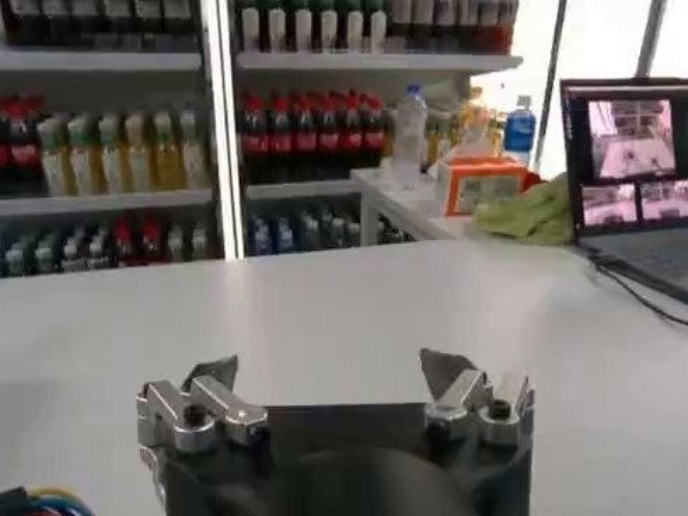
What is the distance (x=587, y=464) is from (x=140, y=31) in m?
1.35

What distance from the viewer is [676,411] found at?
366 millimetres

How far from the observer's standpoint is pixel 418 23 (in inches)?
53.92

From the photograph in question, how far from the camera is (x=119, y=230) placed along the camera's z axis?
1335mm

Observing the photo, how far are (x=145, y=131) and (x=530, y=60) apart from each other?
5.252 feet

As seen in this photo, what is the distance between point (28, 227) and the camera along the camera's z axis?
1403mm

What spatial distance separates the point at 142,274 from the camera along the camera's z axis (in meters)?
0.59

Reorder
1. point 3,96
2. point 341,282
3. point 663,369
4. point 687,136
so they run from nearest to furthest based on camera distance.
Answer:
point 663,369
point 341,282
point 687,136
point 3,96

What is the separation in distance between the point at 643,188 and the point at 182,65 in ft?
3.58

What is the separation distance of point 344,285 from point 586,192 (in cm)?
41.9

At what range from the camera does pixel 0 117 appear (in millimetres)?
1155

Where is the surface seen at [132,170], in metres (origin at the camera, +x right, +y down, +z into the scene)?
(-0.583, -0.240, 1.248)

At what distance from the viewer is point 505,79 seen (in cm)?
187.2

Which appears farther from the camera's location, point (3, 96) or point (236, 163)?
point (3, 96)

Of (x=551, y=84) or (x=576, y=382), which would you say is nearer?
(x=576, y=382)

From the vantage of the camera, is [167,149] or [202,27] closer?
[202,27]

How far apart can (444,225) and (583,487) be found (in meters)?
0.56

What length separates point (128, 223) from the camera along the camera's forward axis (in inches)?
54.30

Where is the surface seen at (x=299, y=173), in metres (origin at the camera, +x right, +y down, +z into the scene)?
(-0.137, -0.254, 1.395)

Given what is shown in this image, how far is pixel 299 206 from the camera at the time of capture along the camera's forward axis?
5.239ft

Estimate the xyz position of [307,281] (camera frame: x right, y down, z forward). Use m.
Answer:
(-0.046, 0.029, 0.580)

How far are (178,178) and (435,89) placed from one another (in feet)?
3.38

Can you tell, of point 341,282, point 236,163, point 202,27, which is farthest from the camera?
point 236,163
